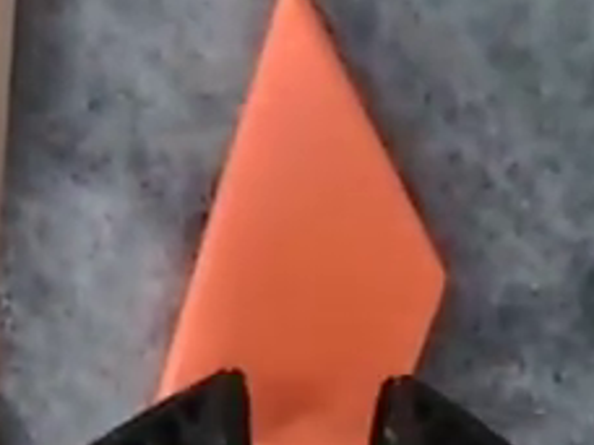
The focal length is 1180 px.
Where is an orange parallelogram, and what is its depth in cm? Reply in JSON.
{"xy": [308, 256], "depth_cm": 12.6}
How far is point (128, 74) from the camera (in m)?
0.13
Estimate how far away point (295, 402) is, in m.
0.13
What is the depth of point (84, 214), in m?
0.13
